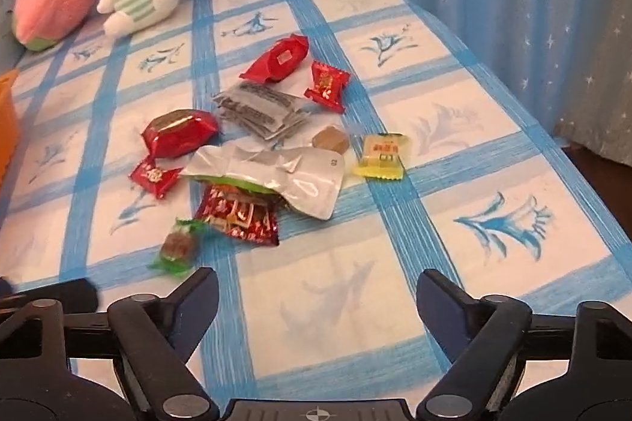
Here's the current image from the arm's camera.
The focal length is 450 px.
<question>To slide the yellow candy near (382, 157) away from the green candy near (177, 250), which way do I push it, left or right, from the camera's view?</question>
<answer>Right.</answer>
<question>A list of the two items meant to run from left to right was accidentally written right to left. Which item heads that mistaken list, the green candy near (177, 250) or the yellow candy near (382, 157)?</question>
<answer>The yellow candy.</answer>
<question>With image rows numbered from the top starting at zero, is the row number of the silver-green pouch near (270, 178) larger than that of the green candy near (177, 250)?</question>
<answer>No.</answer>
